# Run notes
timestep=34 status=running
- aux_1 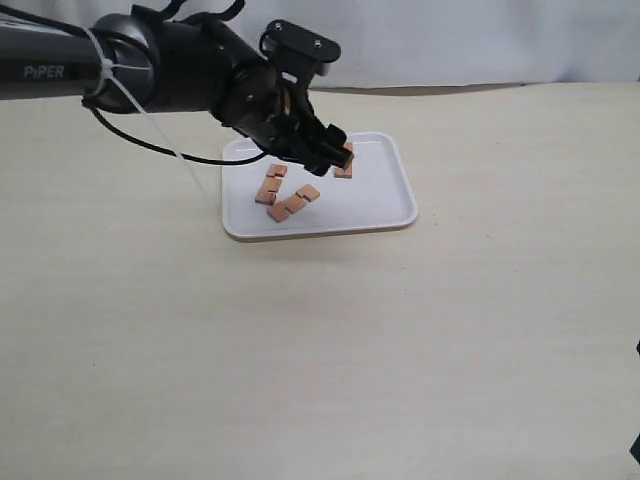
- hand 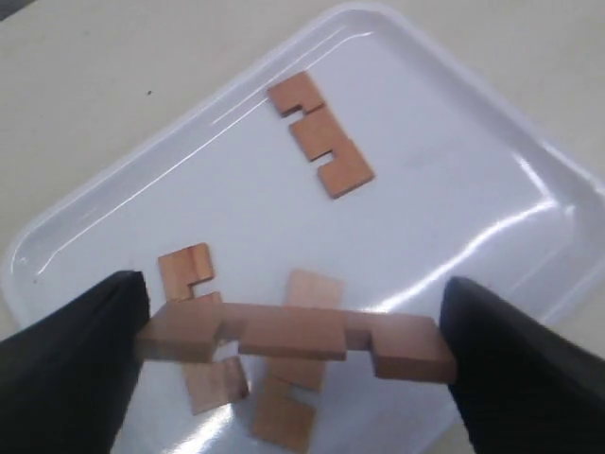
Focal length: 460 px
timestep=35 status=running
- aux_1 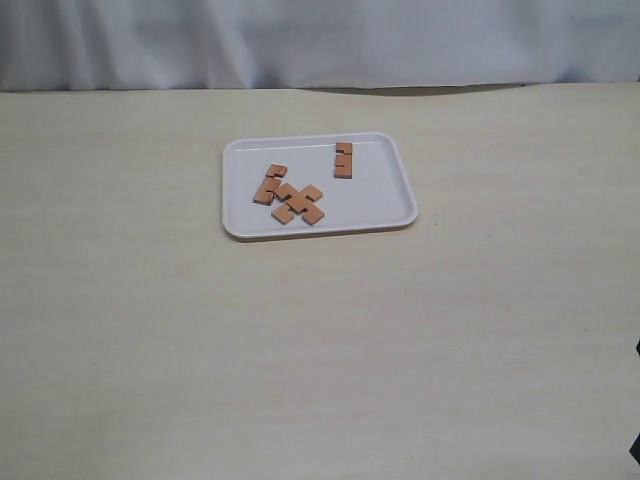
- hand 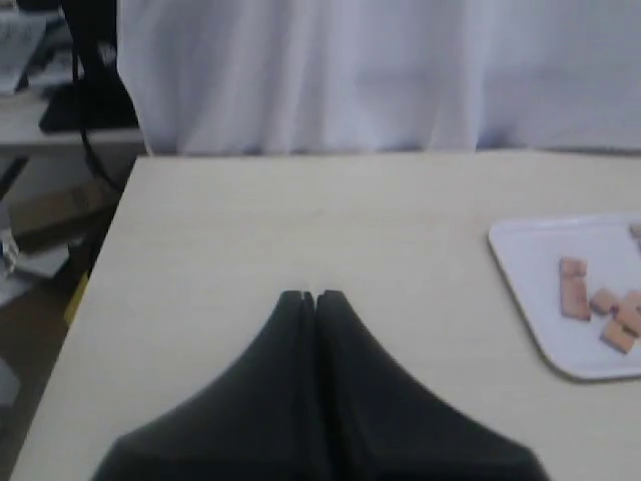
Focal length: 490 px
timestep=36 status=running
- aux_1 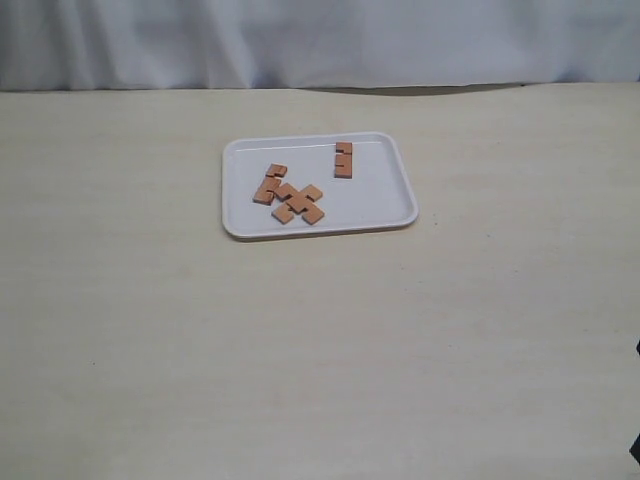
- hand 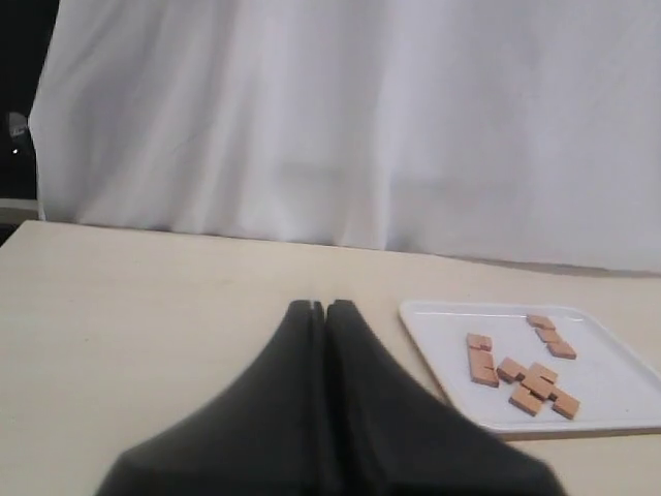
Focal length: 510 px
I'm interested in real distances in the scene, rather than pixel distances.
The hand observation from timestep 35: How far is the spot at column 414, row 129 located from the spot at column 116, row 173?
49.6 centimetres
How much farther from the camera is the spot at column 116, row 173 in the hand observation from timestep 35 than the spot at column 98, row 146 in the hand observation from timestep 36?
17.5 centimetres
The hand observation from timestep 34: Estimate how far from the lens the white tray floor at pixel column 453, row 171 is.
23.5 centimetres
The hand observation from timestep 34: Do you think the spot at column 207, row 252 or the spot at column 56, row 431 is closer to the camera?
The spot at column 56, row 431
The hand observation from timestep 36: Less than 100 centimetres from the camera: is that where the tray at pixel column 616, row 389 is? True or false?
True
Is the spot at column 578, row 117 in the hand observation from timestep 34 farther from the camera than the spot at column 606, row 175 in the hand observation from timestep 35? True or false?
False
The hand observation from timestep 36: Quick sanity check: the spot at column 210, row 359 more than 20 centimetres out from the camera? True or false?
True
